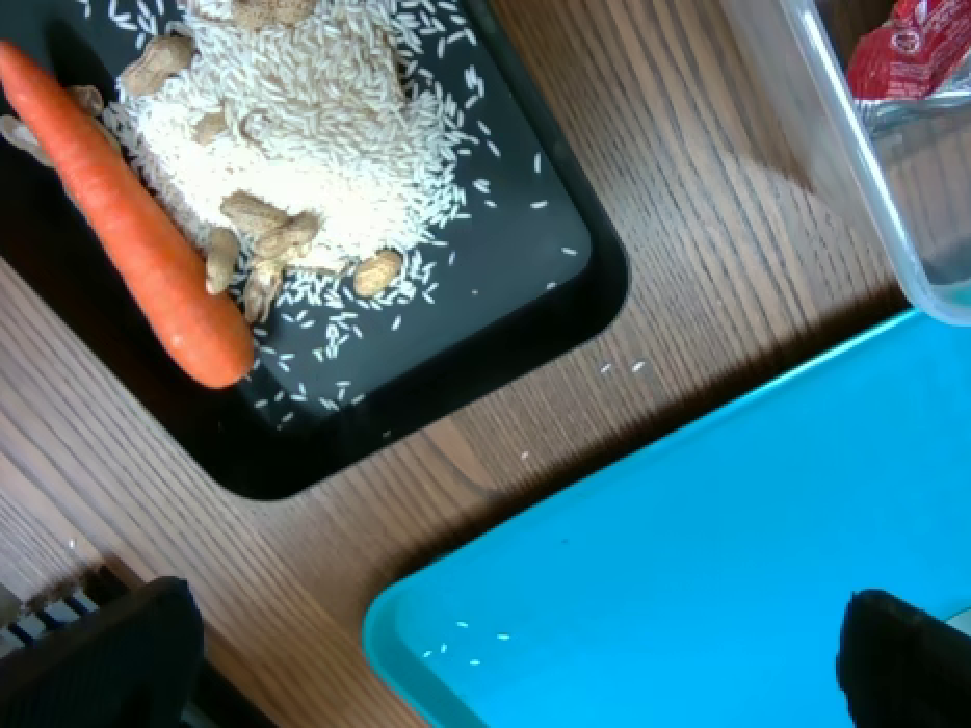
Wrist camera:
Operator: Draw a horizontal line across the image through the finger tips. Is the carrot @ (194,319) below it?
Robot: no
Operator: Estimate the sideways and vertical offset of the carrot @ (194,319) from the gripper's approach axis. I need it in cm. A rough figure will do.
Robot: left 12 centimeters, down 2 centimeters
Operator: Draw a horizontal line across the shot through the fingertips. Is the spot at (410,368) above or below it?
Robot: above
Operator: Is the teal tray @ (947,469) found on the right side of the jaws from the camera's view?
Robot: yes
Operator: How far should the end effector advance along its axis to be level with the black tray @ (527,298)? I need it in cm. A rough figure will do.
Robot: around 19 centimeters
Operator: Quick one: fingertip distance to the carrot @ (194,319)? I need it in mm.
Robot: around 209 millimeters
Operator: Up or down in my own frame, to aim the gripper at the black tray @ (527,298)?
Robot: down
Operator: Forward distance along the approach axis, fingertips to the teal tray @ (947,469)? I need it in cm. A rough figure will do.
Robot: around 19 centimeters
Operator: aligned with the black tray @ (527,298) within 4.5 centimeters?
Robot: yes
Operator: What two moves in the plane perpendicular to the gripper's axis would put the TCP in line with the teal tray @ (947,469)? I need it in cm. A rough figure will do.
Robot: right 20 centimeters, down 10 centimeters
